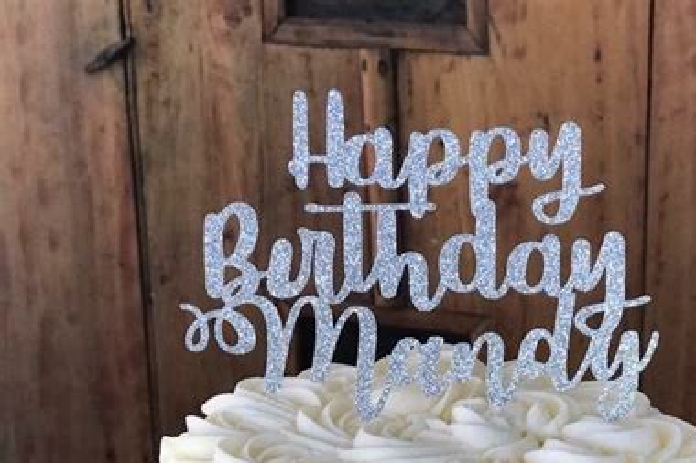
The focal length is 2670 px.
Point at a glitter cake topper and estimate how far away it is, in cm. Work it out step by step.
Position in the image: (394, 266)
Edges: (204, 247), (647, 299)
Apparent size = √((647 - 204)² + (299 - 247)²) = 446 px
Real size ≈ 18.4 cm
Distance = focal length · real size / apparent size = 2670 · 18.4 / 446 = 110.2 cm
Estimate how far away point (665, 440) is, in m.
1.088
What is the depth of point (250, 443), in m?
1.080
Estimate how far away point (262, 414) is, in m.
1.119
